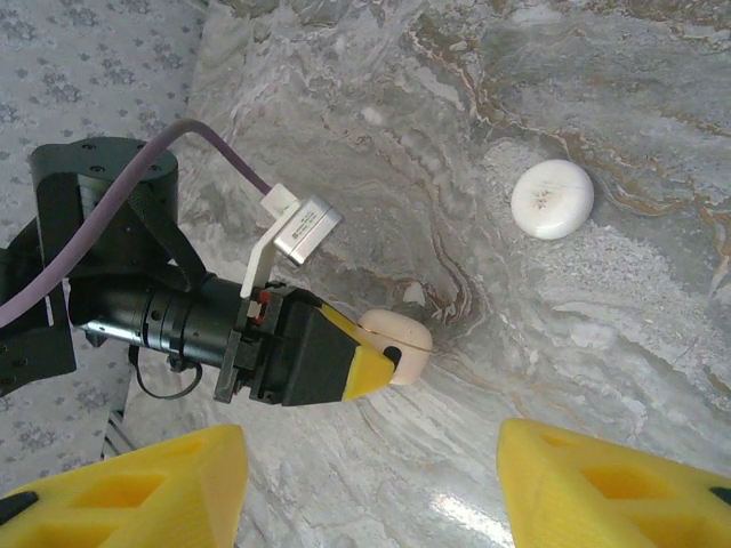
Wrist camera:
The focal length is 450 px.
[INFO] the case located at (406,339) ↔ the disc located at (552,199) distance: 4.9 inches
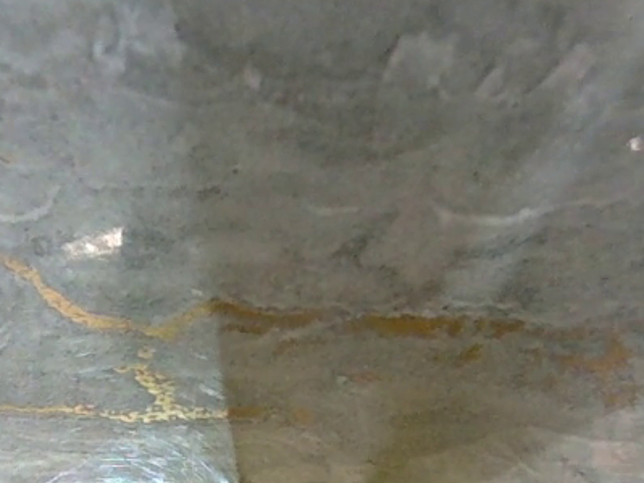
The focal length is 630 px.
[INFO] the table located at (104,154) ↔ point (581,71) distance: 1.6 inches
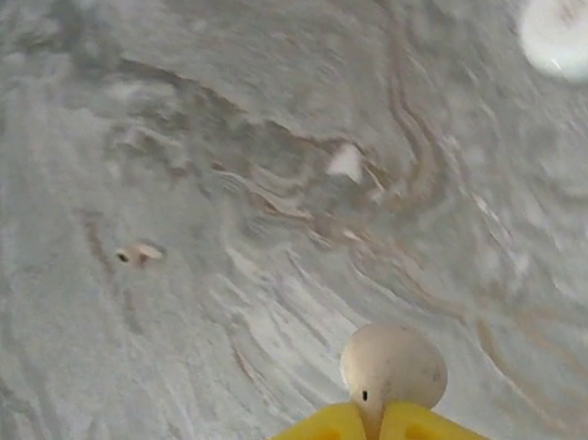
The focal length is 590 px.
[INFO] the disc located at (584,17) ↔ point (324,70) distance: 5.6 inches
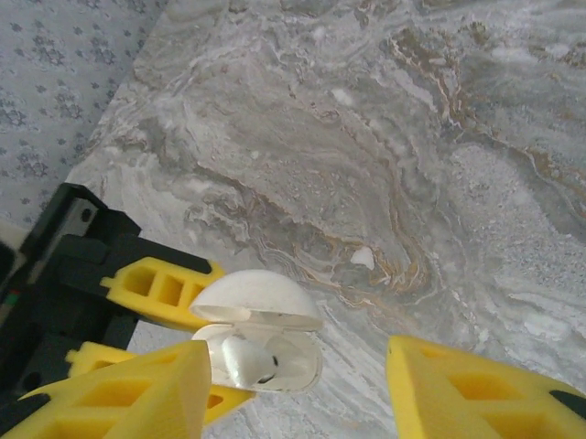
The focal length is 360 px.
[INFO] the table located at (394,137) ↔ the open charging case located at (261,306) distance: 10.1 inches
